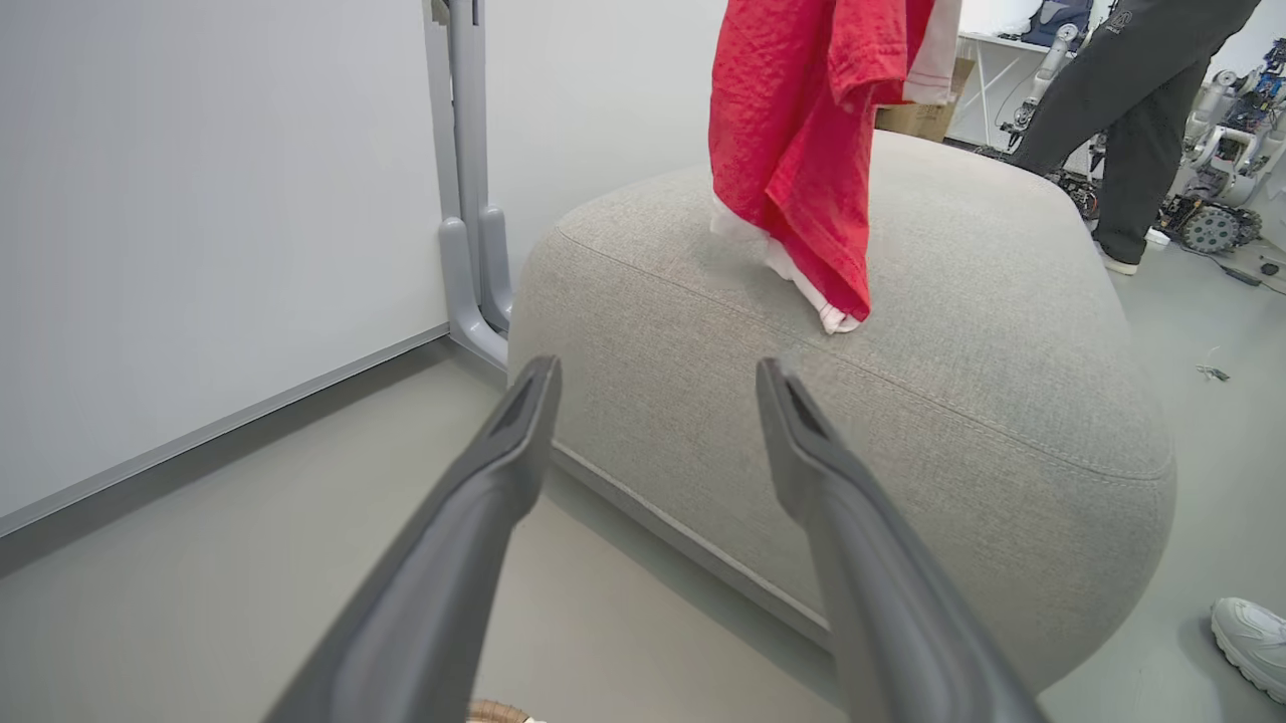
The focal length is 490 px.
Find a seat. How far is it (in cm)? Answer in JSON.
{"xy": [954, 382], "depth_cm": 32.3}
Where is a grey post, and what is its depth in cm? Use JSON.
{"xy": [473, 200], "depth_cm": 68.2}
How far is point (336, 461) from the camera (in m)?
0.586
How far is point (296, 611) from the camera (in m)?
0.445
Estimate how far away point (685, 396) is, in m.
0.389
